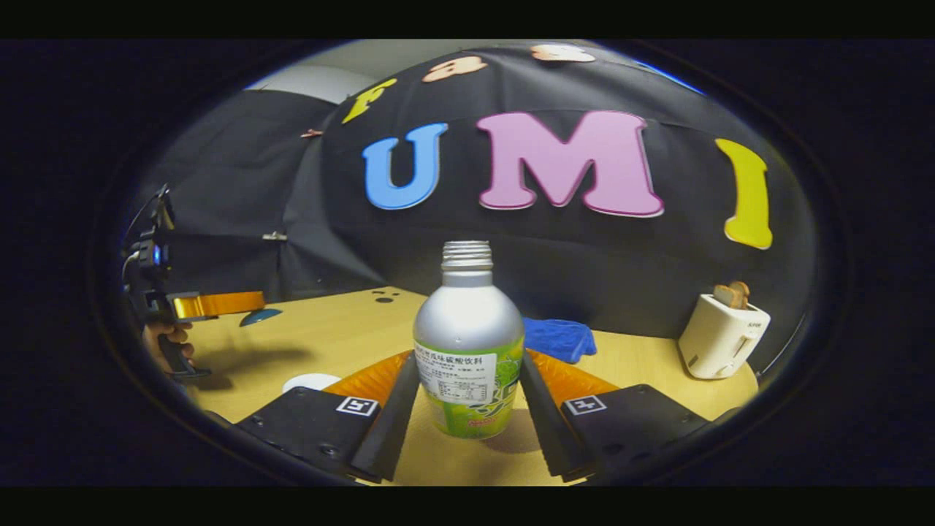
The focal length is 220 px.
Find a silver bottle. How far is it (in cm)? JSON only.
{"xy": [468, 340], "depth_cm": 10.4}
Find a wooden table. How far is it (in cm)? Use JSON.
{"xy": [343, 332], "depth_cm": 38.7}
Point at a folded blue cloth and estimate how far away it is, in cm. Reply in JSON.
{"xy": [559, 337], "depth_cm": 40.1}
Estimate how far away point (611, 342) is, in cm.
38.5
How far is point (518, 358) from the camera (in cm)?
11.8
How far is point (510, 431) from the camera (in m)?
0.182
